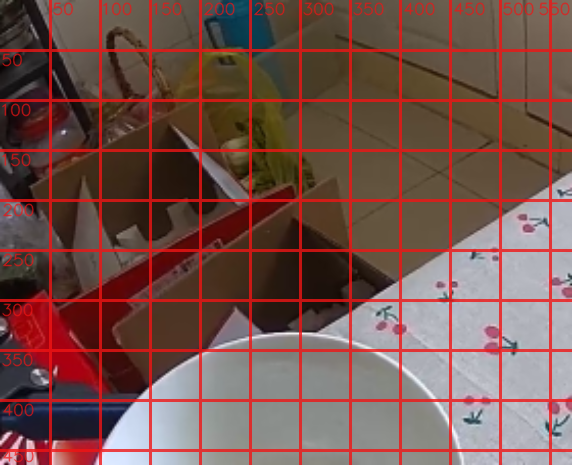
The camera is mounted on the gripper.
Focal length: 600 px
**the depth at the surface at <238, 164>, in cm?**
115.5

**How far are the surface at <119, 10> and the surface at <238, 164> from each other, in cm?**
67.3

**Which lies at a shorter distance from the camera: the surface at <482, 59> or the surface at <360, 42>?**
surface at <482, 59>

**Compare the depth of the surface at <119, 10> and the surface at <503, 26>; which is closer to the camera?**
surface at <503, 26>

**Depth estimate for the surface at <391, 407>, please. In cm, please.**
15.3

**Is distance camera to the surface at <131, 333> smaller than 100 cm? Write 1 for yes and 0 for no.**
1

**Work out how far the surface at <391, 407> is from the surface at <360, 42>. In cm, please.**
151.8

